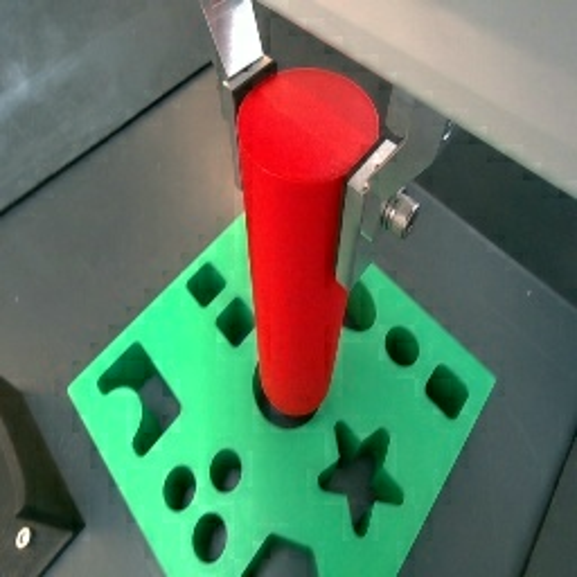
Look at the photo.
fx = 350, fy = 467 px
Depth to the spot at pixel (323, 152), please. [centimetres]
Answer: ~11.6 centimetres.
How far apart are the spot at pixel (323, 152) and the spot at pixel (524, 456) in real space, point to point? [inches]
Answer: ~11.3 inches.
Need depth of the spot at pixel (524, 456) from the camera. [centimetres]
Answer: ~28.5 centimetres.
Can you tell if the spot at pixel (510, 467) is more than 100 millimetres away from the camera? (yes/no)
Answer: Yes.
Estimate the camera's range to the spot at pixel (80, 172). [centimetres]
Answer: ~42.6 centimetres.
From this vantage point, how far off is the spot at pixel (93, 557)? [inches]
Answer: ~10.3 inches.
